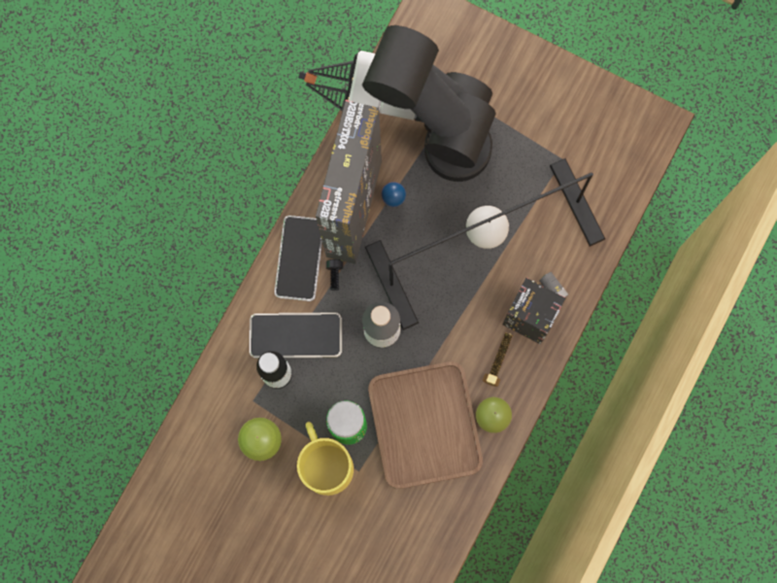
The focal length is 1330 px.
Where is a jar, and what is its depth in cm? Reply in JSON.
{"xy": [347, 423], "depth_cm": 211.6}
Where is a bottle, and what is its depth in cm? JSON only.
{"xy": [381, 325], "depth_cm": 213.3}
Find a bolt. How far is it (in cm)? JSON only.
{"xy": [334, 272], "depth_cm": 227.8}
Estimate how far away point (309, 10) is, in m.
3.25
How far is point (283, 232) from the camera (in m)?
2.31
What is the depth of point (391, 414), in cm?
225.0
